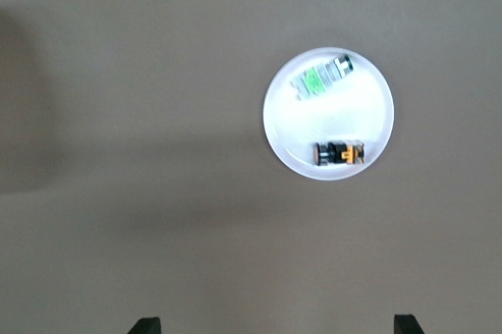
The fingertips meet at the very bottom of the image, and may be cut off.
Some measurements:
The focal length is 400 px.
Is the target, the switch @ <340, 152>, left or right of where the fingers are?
Right
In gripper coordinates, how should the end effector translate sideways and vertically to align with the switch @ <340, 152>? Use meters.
Right 0.066 m; up 0.053 m
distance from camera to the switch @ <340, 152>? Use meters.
0.548 m
